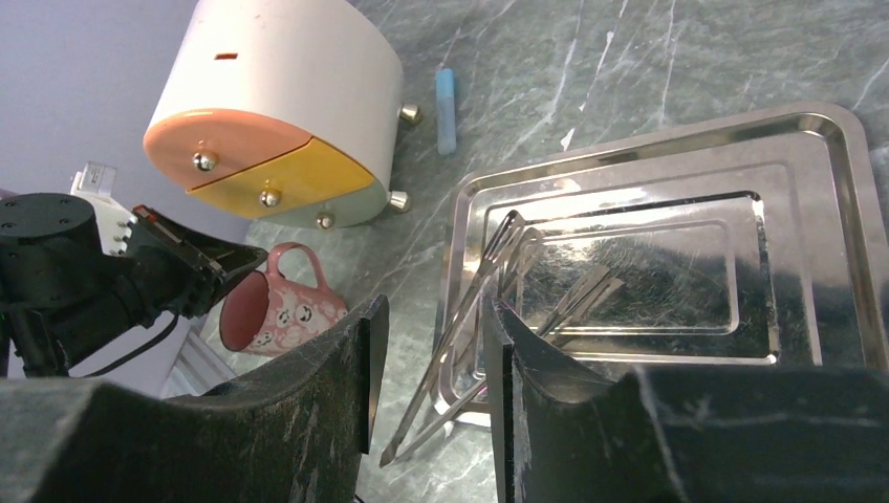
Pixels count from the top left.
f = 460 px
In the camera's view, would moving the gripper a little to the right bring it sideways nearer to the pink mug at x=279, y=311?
no
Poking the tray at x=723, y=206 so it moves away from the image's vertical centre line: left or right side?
left
